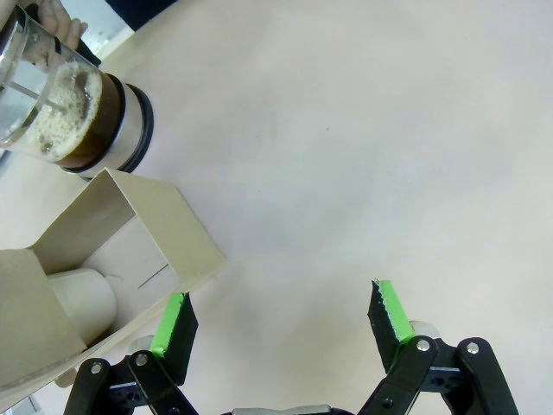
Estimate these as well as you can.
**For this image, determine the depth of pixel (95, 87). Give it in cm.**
~19 cm

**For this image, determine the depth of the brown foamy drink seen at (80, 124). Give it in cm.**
~19 cm

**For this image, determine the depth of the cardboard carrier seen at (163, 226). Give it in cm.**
~19 cm

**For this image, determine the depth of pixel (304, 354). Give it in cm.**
~23 cm

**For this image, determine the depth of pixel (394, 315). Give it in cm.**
~11 cm

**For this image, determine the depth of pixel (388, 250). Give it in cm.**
~23 cm

